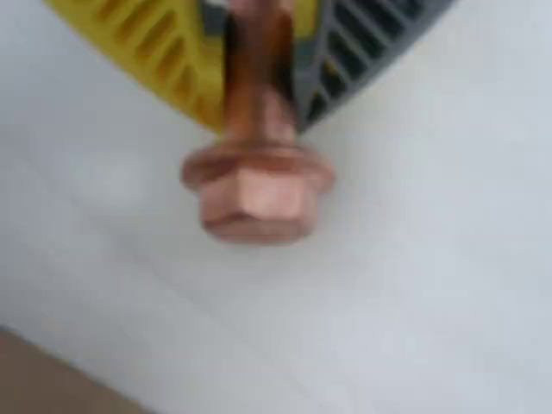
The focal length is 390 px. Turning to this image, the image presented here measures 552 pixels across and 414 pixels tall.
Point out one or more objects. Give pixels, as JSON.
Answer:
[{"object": "bolt", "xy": [257, 185]}]

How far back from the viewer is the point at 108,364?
11.9 cm

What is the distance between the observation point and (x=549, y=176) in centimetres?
13.1

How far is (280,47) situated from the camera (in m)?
0.094

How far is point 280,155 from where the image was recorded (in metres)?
0.081

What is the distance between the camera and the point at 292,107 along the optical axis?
0.093m
